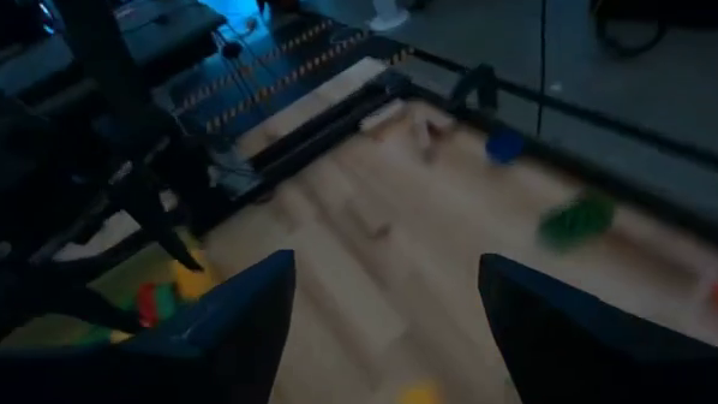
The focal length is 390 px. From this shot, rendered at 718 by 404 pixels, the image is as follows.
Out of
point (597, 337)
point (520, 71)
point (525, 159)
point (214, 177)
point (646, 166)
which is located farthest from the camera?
point (520, 71)

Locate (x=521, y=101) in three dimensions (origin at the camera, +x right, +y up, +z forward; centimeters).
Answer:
(75.7, 46.7, 182.0)

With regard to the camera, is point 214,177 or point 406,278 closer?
point 406,278

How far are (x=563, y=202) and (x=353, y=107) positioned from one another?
1.180 feet

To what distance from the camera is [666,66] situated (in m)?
1.694

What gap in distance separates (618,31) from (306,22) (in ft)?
7.782

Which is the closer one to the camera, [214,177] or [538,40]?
[214,177]

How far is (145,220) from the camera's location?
254 mm

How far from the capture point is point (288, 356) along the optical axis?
1.300 feet

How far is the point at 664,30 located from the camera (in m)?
1.790

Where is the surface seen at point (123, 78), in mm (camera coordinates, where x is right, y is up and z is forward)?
(-274, 143, 445)

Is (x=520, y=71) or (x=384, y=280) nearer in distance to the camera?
(x=384, y=280)

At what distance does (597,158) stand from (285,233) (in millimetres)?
382

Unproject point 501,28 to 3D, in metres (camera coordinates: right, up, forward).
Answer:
(0.848, 1.036, 2.322)

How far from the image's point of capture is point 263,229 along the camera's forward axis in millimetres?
535

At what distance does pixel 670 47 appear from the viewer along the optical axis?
5.811 ft

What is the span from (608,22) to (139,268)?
7.809 feet

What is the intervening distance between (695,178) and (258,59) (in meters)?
2.823

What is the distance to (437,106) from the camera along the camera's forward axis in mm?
582

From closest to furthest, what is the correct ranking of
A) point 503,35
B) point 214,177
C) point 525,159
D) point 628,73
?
1. point 525,159
2. point 214,177
3. point 628,73
4. point 503,35

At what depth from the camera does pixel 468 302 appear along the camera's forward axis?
38.1cm

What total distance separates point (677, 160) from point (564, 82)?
2.063ft

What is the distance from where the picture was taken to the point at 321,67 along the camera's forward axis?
8.755 ft
